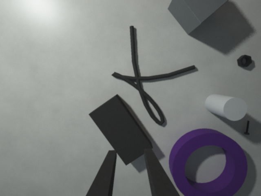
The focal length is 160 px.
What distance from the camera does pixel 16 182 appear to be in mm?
276

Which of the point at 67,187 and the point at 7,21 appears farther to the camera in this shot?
the point at 67,187

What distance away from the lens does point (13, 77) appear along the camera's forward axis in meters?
0.257

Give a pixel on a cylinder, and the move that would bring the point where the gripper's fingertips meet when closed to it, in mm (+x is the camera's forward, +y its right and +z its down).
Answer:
(226,106), offset (60, 123, -38)

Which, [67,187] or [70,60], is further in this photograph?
[67,187]

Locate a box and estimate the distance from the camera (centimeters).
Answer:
(121,129), 24.0 centimeters

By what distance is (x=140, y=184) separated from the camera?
27.5 cm

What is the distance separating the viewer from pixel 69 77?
256 millimetres

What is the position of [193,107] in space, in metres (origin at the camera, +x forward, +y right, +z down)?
(0.259, 0.102, 0.015)

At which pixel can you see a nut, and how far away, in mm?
(247, 61), 247 mm

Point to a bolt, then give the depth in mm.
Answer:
(247, 128), 257 mm

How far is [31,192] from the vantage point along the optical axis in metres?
0.278

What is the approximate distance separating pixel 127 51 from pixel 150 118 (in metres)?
0.111

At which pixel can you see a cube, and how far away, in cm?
(193, 11), 19.7 cm

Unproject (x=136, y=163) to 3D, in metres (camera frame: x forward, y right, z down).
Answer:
(0.270, 0.010, 0.109)

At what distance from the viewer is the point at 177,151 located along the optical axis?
24.2 centimetres

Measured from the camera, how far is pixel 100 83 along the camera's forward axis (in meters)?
0.257

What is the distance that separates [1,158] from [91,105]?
0.588 ft

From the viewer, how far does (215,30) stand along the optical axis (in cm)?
24.6

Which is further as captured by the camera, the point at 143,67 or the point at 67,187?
the point at 67,187

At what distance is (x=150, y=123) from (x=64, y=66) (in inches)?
6.47

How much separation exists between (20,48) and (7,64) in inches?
1.31
